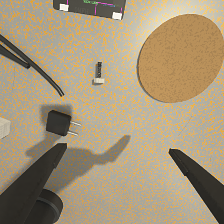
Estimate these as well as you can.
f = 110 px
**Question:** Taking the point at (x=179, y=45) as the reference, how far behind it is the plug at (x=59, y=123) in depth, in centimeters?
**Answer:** 2.3

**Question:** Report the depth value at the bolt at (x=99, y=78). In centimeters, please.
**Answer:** 14.1

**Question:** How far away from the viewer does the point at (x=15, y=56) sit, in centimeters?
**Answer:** 14.1

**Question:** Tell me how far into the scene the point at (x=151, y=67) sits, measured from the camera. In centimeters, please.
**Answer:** 14.6

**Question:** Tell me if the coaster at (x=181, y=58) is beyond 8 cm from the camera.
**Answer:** Yep.

